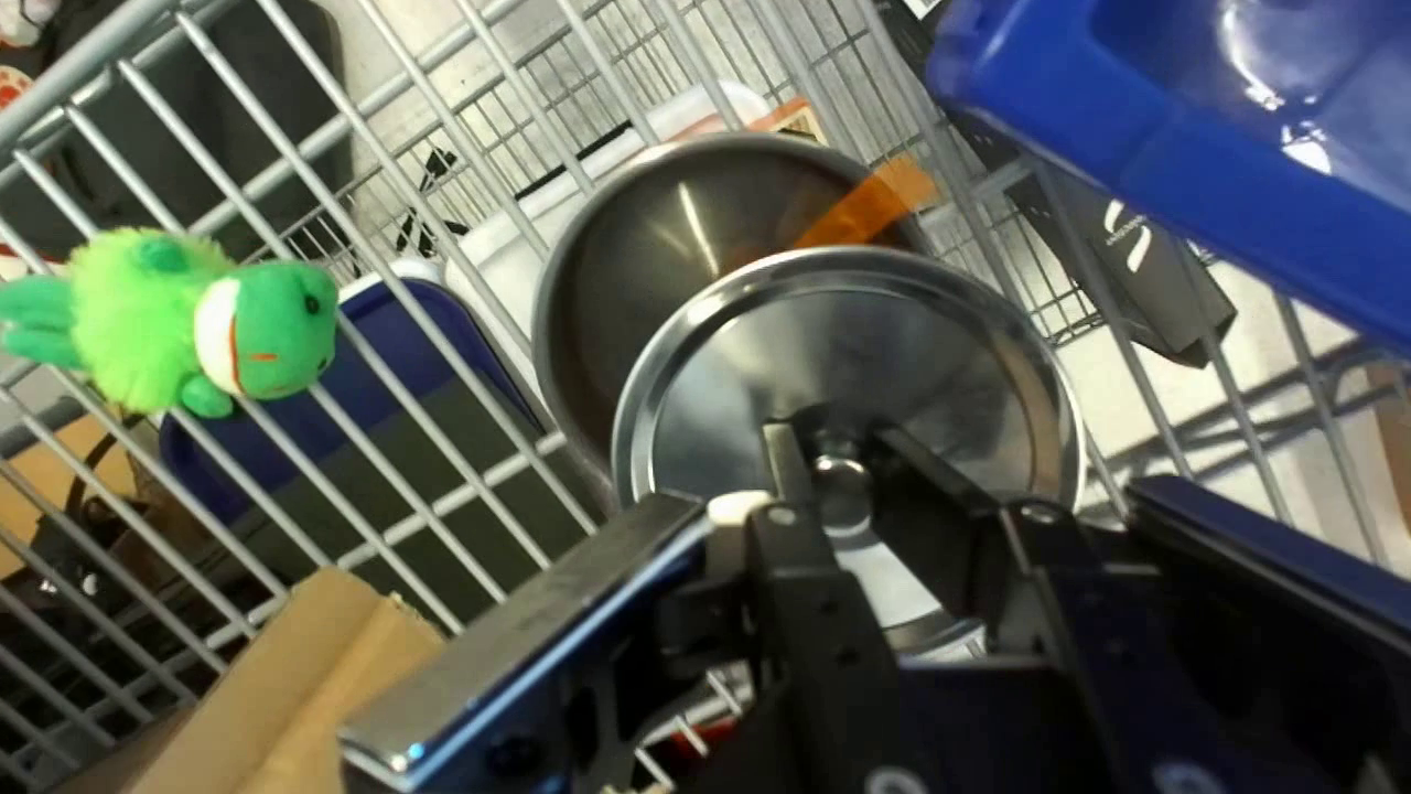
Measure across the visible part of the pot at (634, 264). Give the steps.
Actual span: about 8.6 cm
Edge pixels: (543, 396), (778, 133)
Span in pixels = sqrt((778 - 543)^2 + (396 - 133)^2) = 353 px
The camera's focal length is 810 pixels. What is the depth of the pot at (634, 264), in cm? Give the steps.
Distance = focal length * actual span / span in pixels = 810 * 8.6 / 353 = 19.7 cm
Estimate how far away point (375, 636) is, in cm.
25.6
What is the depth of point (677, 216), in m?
0.192
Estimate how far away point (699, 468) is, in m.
0.187
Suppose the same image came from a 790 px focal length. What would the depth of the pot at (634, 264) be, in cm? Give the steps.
Distance = focal length * actual span / span in pixels = 790 * 8.6 / 353 = 19.2 cm
